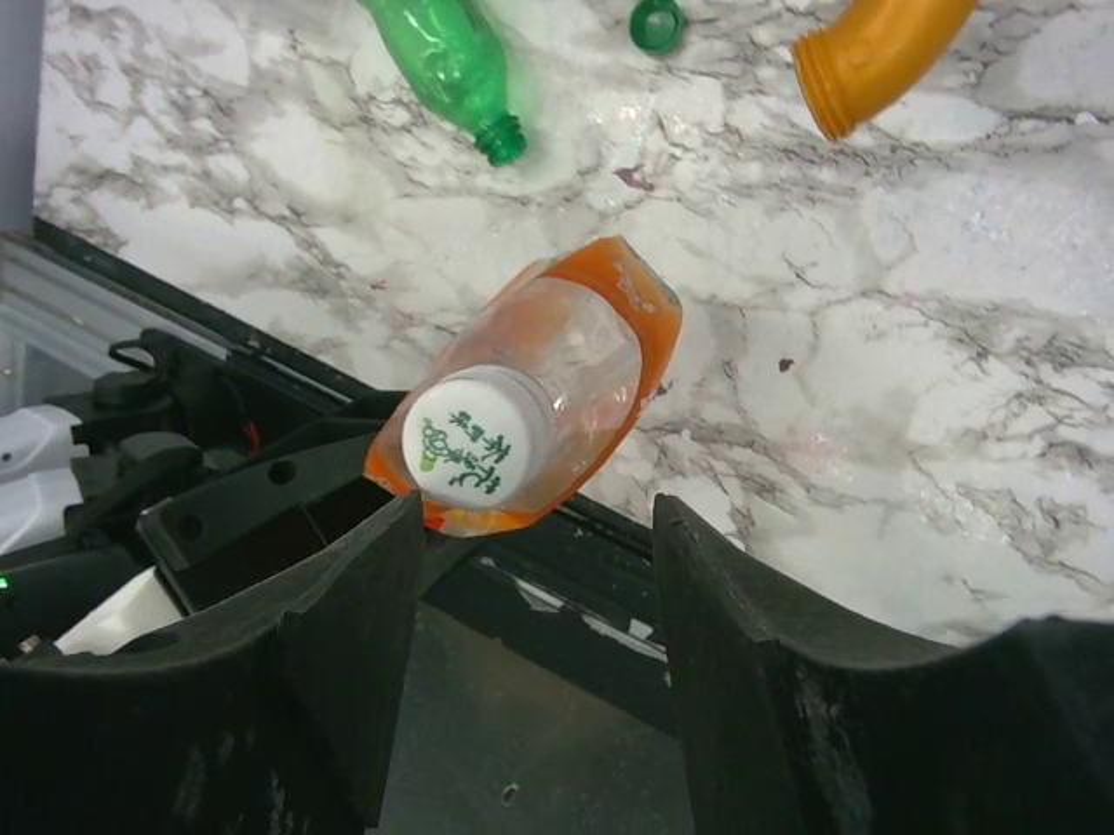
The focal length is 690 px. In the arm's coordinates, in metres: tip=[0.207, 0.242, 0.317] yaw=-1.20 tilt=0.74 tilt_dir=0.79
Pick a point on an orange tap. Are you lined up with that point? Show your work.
Orange tap: pixel (857, 65)
Where the gripper would land, going straight down: (608, 453)
Offset right in the image: about 0.061 m
Offset up in the image: about 0.085 m
Image right, in the arm's axes = (cos(yaw), sin(yaw)) = (cos(-1.20), sin(-1.20)) = (0.362, -0.932)
Image up, in the arm's axes = (-sin(yaw), cos(yaw)) = (0.932, 0.362)
Move = offset right * image right + offset up * image up = 0.061 * (0.362, -0.932) + 0.085 * (0.932, 0.362) = (0.101, -0.026) m
New position = tip + move = (0.207, 0.242) + (0.101, -0.026) = (0.308, 0.216) m
Distance to move = sqrt(0.101^2 + (-0.026)^2) = 0.104 m
Lined up (within 0.02 m)? 0.104 >= 0.02, so no
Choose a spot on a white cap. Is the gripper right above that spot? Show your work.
White cap: pixel (481, 427)
Where the gripper would land, going straight down: (608, 453)
Offset right in the image: about -0.008 m
Offset up in the image: about 0.020 m
Image right, in the arm's axes = (cos(yaw), sin(yaw)) = (cos(-1.20), sin(-1.20)) = (0.362, -0.932)
Image up, in the arm's axes = (-sin(yaw), cos(yaw)) = (0.932, 0.362)
Move = offset right * image right + offset up * image up = -0.008 * (0.362, -0.932) + 0.020 * (0.932, 0.362) = (0.016, 0.015) m
New position = tip + move = (0.207, 0.242) + (0.016, 0.015) = (0.223, 0.257) m
Distance to move = sqrt(0.016^2 + 0.015^2) = 0.022 m
Lined up (within 0.02 m)? 0.022 >= 0.02, so no
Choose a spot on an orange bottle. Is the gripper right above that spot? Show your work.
Orange bottle: pixel (531, 399)
Where the gripper would land, going straight down: (608, 453)
Offset right in the image: about -0.002 m
Offset up in the image: about 0.024 m
Image right, in the arm's axes = (cos(yaw), sin(yaw)) = (cos(-1.20), sin(-1.20)) = (0.362, -0.932)
Image up, in the arm's axes = (-sin(yaw), cos(yaw)) = (0.932, 0.362)
Move = offset right * image right + offset up * image up = -0.002 * (0.362, -0.932) + 0.024 * (0.932, 0.362) = (0.022, 0.011) m
New position = tip + move = (0.207, 0.242) + (0.022, 0.011) = (0.229, 0.253) m
Distance to move = sqrt(0.022^2 + 0.011^2) = 0.025 m
Lined up (within 0.02 m)? 0.025 >= 0.02, so no
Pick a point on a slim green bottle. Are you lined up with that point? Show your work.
Slim green bottle: pixel (446, 51)
Where the gripper would land, going straight down: (608, 453)
Offset right in the image: about -0.154 m
Offset up in the image: about 0.180 m
Image right, in the arm's axes = (cos(yaw), sin(yaw)) = (cos(-1.20), sin(-1.20)) = (0.362, -0.932)
Image up, in the arm's axes = (-sin(yaw), cos(yaw)) = (0.932, 0.362)
Move = offset right * image right + offset up * image up = -0.154 * (0.362, -0.932) + 0.180 * (0.932, 0.362) = (0.112, 0.209) m
New position = tip + move = (0.207, 0.242) + (0.112, 0.209) = (0.319, 0.451) m
Distance to move = sqrt(0.112^2 + 0.209^2) = 0.237 m
Lined up (within 0.02 m)? 0.237 >= 0.02, so no
